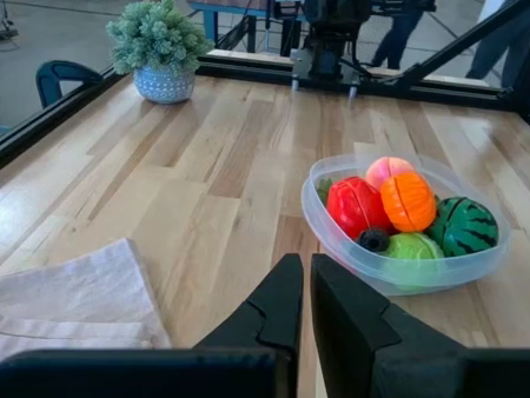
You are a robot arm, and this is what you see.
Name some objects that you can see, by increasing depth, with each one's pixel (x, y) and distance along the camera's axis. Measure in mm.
- green toy cabbage: [416, 259], 289 mm
- clear plastic bowl: [388, 276], 294 mm
- toy watermelon: [462, 225], 312 mm
- orange toy pumpkin: [409, 201], 323 mm
- red toy bell pepper: [353, 204], 340 mm
- toy peach: [383, 168], 362 mm

